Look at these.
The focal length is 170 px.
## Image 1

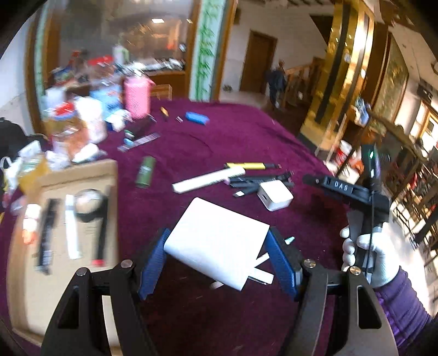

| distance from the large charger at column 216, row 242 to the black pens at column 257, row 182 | 23.2 centimetres |
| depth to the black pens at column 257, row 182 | 31.4 centimetres |
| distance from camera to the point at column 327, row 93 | 156.8 centimetres |
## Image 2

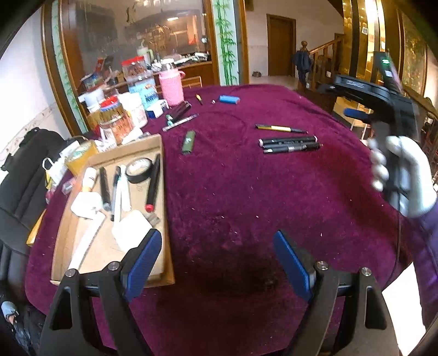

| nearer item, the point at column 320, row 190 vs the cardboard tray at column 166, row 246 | the cardboard tray at column 166, row 246 |
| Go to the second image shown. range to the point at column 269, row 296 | 15.2 centimetres |
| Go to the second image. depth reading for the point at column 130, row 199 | 26.0 centimetres |
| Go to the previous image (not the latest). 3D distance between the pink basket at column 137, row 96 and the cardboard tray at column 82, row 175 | 32.5 centimetres |
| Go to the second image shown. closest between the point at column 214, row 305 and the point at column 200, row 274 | the point at column 214, row 305 |
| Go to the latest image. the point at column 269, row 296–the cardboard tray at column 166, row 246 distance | 13.2 centimetres |
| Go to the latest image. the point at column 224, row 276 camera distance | 17.6 centimetres |
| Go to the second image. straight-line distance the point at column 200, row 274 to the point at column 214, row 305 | 4.3 centimetres |
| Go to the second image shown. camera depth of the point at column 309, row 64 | 213.6 centimetres |
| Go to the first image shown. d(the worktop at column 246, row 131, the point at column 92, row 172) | 43.9 centimetres |
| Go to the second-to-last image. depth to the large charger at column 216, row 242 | 9.8 centimetres |
